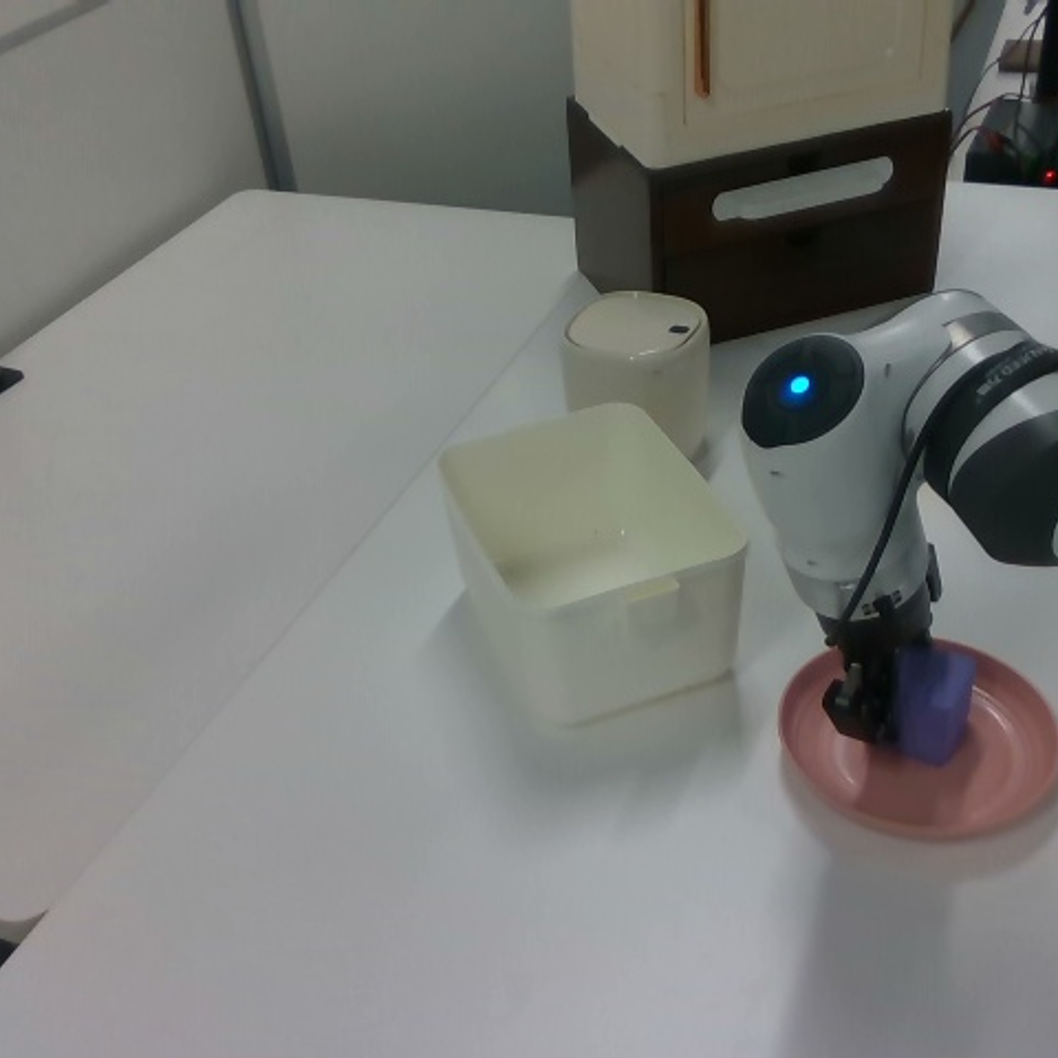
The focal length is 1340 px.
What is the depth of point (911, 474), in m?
0.781
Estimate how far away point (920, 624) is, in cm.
86.1
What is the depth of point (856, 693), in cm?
88.5
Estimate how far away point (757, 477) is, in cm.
73.8
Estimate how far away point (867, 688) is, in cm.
91.5
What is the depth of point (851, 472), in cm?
71.2
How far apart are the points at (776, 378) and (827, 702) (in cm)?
26.1
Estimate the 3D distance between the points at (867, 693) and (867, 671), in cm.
4.1
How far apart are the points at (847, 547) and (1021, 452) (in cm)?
12.1
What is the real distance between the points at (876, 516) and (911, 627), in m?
0.137
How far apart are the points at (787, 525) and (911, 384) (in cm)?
10.2
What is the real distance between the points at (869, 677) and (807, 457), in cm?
23.8
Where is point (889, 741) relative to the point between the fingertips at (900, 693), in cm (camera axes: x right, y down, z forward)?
-1.3, 3.2, -2.4
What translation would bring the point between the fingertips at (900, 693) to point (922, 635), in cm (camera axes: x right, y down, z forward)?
1.3, -4.3, -1.0
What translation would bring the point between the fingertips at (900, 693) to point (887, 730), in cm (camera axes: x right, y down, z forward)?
-1.8, 2.1, -3.9
